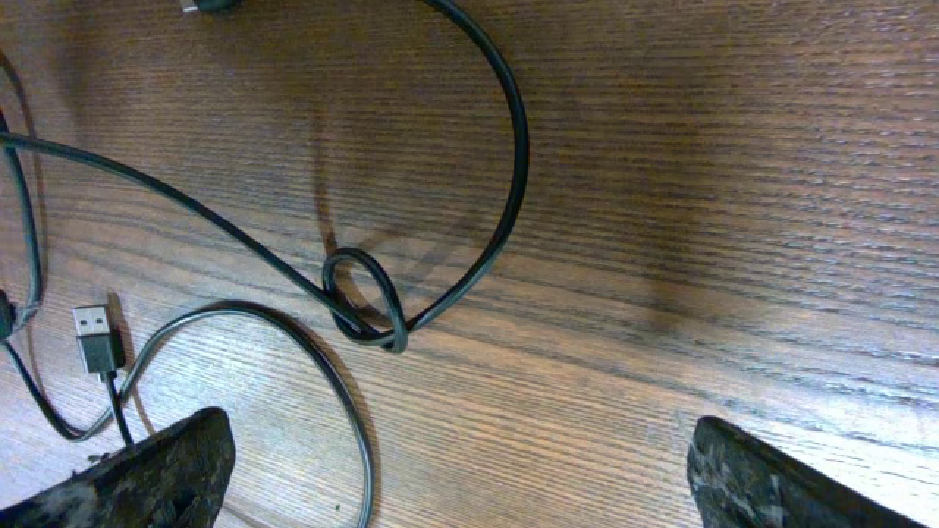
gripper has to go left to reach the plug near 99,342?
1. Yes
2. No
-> 1
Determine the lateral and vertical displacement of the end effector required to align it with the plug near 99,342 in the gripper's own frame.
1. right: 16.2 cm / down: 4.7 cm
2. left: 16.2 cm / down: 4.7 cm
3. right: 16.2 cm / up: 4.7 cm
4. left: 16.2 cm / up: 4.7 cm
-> 2
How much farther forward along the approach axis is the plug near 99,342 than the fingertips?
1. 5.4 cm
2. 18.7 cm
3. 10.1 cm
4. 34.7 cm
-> 3
